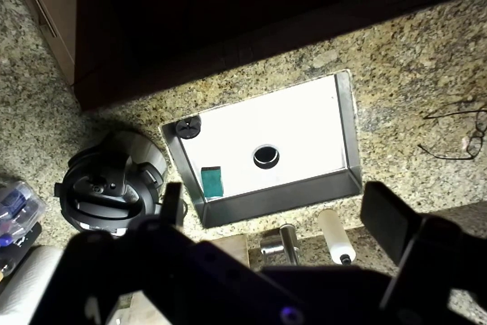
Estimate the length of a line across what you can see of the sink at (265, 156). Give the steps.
Real size ≈ 54.2 cm
Edge pixels: (183, 180), (356, 130)
Size in the image = sqrt((356 - 183)^2 + (180 - 130)^2) = 180 px
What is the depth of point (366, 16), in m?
0.864
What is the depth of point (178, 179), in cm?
101.1
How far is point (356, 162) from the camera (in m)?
1.002
